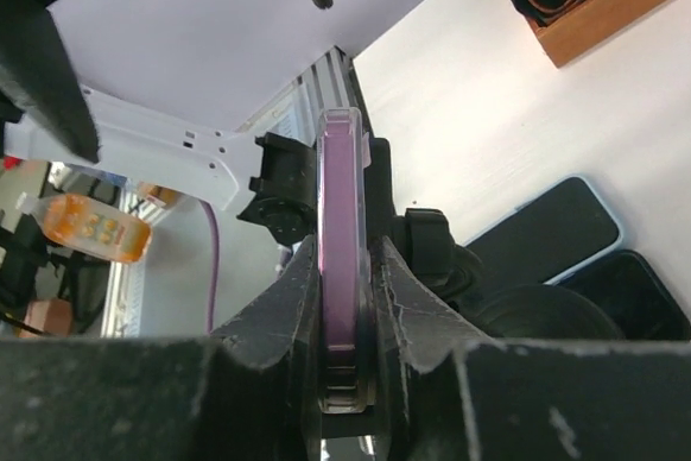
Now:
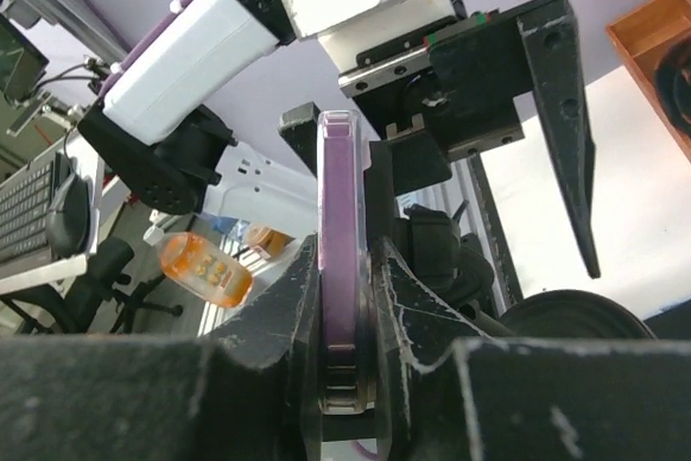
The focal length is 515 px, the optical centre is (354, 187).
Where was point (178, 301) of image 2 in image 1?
hidden
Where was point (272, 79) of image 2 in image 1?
[110, 12]
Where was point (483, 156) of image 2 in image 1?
[356, 62]
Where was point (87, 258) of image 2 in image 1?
out of view
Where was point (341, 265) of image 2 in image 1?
moved
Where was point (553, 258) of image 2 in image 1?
[422, 169]
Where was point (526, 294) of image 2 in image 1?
[398, 209]
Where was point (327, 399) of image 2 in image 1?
on the gripper
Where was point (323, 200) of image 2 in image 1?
moved
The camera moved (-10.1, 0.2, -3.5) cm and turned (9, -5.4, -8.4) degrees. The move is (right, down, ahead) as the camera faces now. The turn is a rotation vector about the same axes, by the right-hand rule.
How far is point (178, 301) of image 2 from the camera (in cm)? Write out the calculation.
Match in image 1: hidden, so can't triangulate
Depth ≈ 278.9 cm
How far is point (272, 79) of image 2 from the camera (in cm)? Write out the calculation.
Match in image 1: (110, 12)
Lens distortion: small
Without the rotation = (110, 12) rotated by (-9, 5.4, 8.4) degrees = (196, 75)
Parallax in x = 196 - 272 = -76 px
Pixels from centre = 196 - 354 = -158 px
Depth = (focal length * move right - pixels from centre * move ahead) / parallax = (515 * (-10.1) - (-158) * (-3.5)) / (-76) = (-5201.5 - 553) / (-76) = -5754.5 / (-76) = 75.7 cm
